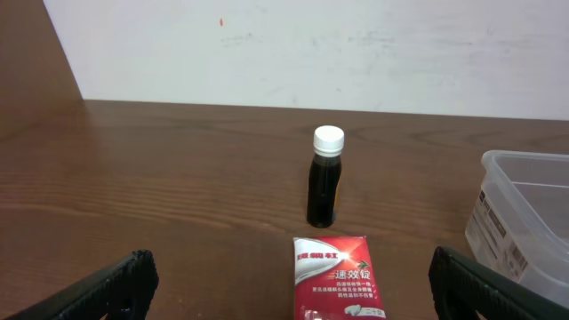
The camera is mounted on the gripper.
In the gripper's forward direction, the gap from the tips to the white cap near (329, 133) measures 19.5 cm.
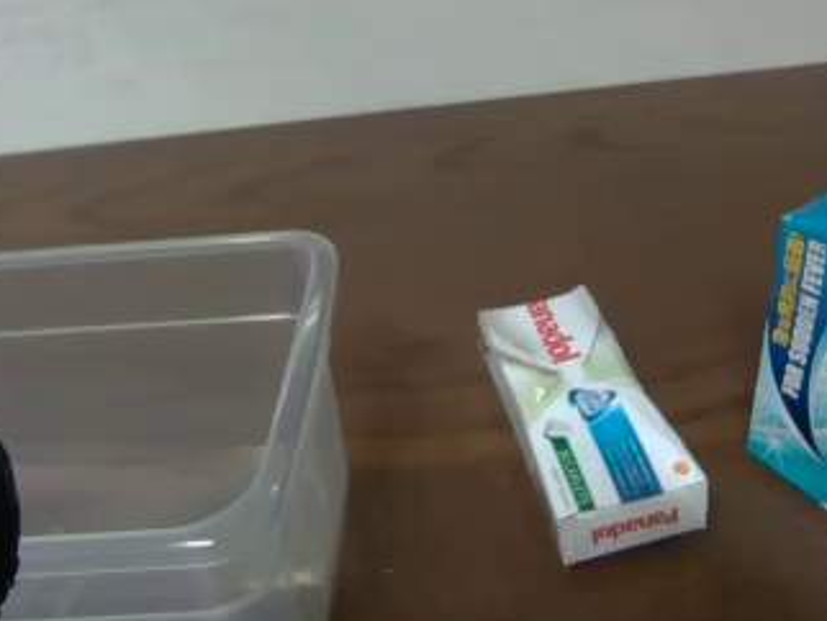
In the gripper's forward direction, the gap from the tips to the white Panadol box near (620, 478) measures 13.8 cm.
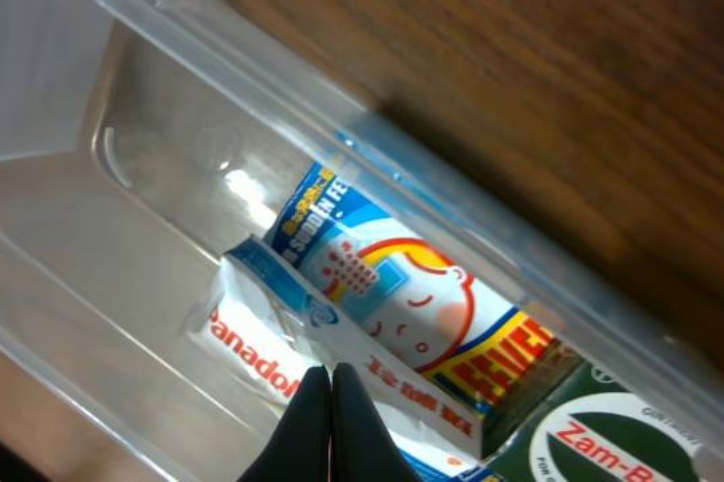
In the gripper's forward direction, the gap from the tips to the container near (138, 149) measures 15.1 cm.
